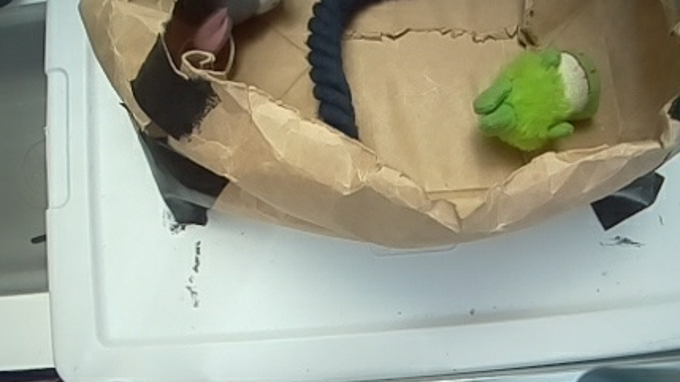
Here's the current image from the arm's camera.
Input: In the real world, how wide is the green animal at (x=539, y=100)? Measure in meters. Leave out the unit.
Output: 0.059
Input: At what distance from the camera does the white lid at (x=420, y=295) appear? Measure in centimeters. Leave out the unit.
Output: 28.3
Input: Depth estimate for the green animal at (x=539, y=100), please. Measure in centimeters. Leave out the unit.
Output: 25.3
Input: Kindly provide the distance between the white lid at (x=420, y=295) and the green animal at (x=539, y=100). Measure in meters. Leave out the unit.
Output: 0.117
